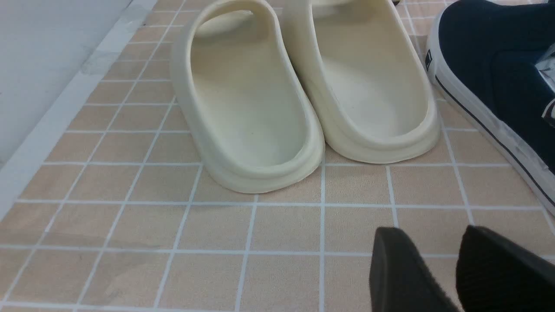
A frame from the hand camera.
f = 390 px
### For point (131, 220) and point (70, 20), whose distance to the camera is larger?
point (70, 20)

### Compute the depth difference, point (108, 175) minus point (239, 170). I need it in centimeters. Round it.
5

### 50 centimetres: is point (334, 201) farther than that from the camera?
no

### Which object has the greater depth, point (412, 136) or point (356, 105)?
point (356, 105)

### What is the Euclidean distance between point (131, 220) and point (412, 136)? I need it in centimeters. Round it.
21

